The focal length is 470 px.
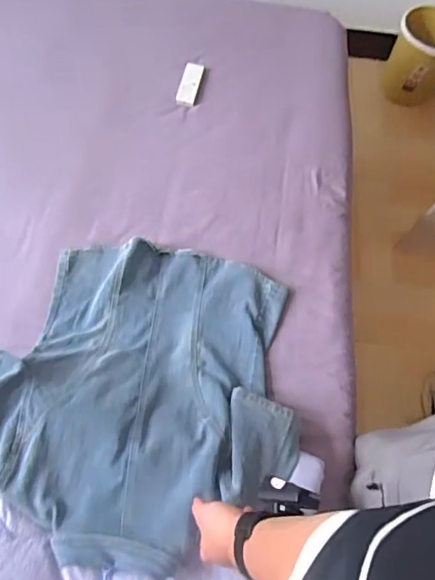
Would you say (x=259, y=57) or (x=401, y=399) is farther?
(x=401, y=399)

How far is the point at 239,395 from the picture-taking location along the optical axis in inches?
32.73

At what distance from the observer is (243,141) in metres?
1.141

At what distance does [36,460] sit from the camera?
69.1 centimetres

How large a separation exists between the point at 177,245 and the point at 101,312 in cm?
21.1

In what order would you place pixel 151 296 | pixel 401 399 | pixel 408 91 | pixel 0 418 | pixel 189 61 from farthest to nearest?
pixel 408 91 > pixel 401 399 > pixel 189 61 > pixel 151 296 > pixel 0 418

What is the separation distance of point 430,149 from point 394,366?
1102mm

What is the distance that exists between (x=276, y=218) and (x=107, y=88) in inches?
19.84

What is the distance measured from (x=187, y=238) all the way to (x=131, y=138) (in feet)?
0.986

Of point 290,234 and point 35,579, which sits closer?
point 35,579

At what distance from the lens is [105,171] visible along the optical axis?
1.063 meters

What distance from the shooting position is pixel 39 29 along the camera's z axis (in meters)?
1.091

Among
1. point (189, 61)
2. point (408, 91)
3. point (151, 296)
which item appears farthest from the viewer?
point (408, 91)

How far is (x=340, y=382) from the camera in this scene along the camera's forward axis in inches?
35.14

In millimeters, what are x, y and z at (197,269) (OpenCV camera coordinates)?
(-41, -41, 958)

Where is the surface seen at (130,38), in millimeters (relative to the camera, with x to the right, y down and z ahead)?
(-217, -625, 1143)

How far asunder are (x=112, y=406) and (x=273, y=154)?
27.75 inches

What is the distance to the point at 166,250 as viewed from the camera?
97.1 cm

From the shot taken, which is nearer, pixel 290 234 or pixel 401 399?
pixel 290 234

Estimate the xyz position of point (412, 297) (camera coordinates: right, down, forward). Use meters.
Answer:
(0.662, 0.022, 1.650)

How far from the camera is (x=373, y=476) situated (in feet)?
2.305

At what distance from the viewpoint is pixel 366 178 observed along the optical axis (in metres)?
2.212

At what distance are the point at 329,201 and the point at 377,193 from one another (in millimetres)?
1325
